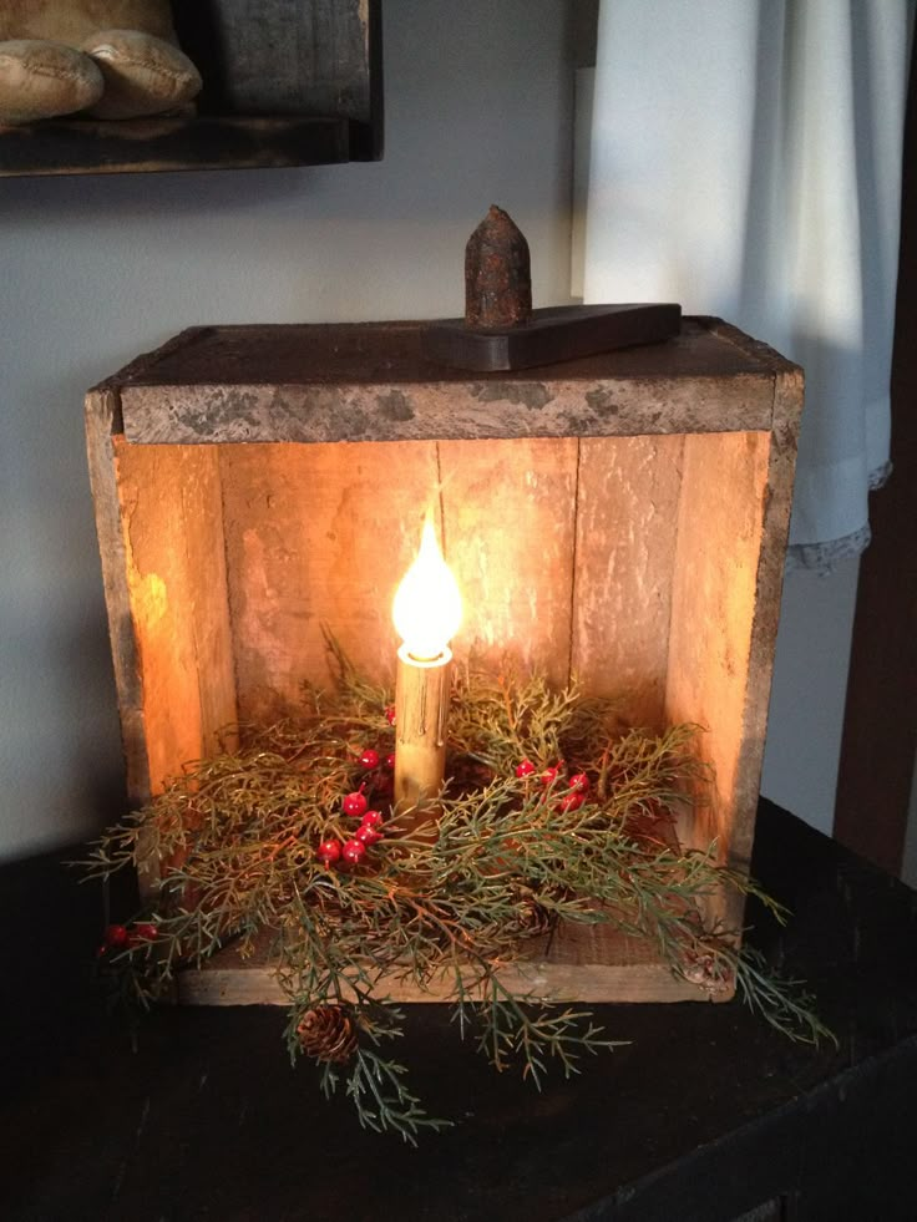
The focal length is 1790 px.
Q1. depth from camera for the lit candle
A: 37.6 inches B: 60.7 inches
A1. A: 37.6 inches

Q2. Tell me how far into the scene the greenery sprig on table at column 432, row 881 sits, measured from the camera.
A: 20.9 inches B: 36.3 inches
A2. B: 36.3 inches

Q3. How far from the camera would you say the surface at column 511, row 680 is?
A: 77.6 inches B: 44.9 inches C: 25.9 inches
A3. B: 44.9 inches

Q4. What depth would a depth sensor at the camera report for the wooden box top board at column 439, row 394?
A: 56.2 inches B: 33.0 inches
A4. B: 33.0 inches

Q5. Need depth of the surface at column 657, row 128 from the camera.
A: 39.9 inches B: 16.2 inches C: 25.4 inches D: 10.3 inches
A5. A: 39.9 inches

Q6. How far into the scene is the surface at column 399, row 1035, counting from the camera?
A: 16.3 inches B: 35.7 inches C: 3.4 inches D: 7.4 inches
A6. B: 35.7 inches

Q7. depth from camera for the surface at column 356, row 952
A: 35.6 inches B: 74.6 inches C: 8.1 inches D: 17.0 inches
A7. A: 35.6 inches

